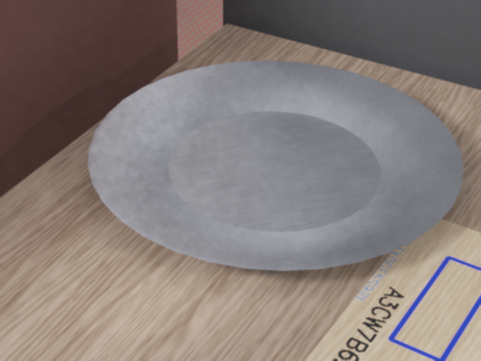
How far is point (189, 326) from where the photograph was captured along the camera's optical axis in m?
0.54

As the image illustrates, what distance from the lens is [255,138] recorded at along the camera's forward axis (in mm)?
693

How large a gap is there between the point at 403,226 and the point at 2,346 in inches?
9.89

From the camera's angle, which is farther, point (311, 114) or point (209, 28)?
point (209, 28)

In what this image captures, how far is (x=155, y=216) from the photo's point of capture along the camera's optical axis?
1.969 ft

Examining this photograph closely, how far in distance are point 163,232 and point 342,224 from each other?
0.379 feet

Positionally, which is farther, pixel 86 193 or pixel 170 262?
pixel 86 193

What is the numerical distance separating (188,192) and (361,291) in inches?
5.60

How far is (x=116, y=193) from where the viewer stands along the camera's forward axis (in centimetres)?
61.4

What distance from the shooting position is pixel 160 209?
0.61 metres

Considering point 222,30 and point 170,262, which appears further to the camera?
point 222,30

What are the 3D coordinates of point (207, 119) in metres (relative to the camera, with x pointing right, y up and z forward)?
(-0.025, 0.046, 0.712)

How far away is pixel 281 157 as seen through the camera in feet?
2.21

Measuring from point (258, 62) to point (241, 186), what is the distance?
6.00 inches

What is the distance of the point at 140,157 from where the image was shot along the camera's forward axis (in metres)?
0.66

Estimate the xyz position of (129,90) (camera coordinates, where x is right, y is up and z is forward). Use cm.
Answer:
(-10.1, 8.2, 86.0)

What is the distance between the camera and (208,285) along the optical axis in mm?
568
